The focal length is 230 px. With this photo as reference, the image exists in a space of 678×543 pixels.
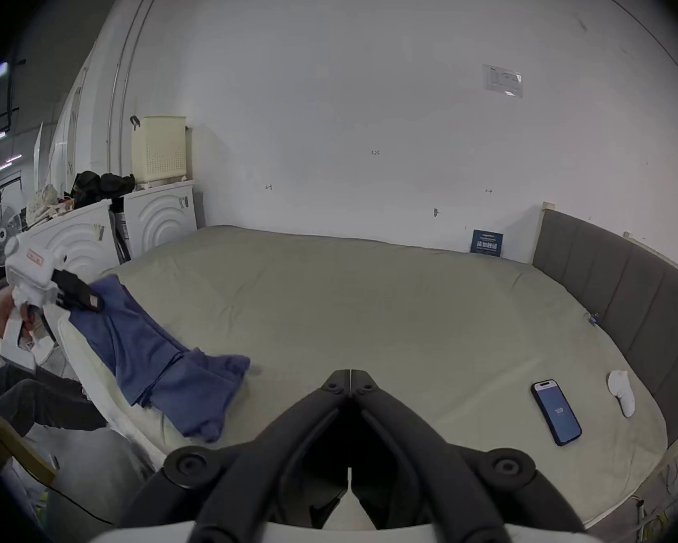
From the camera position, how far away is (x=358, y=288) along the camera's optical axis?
0.692 m

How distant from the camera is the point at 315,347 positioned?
460mm

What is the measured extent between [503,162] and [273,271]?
1201 mm

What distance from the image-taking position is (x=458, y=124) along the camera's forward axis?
891mm

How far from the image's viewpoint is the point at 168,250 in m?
0.985

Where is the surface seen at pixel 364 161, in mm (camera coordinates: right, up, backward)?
(130, 572, -1110)

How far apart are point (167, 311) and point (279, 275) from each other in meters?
0.383

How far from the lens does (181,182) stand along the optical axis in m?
1.249

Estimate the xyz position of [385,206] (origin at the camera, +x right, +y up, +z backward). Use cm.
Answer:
(24.5, 34.1, -116.6)

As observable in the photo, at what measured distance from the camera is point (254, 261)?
0.877 metres

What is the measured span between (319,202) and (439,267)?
29.48 inches

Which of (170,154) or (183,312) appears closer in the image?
(183,312)

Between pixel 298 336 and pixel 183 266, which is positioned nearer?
pixel 298 336

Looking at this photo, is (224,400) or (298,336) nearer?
(224,400)

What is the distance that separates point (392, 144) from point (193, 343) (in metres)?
1.166

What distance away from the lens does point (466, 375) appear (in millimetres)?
372

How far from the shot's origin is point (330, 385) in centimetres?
9.4

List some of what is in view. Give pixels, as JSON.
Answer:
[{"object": "phone", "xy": [557, 412]}]
